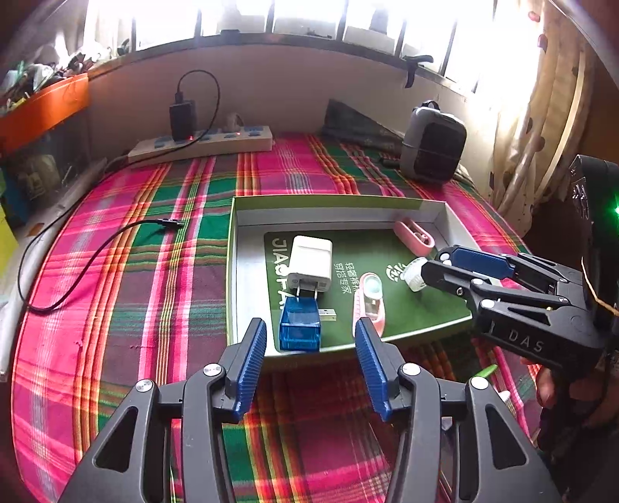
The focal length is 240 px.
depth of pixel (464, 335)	0.179 m.
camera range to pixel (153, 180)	0.280 m.
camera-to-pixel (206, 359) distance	0.142 m.
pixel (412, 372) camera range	0.074 m.
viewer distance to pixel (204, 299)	0.173 m.
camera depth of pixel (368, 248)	0.232 m.
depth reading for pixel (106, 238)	0.195 m.
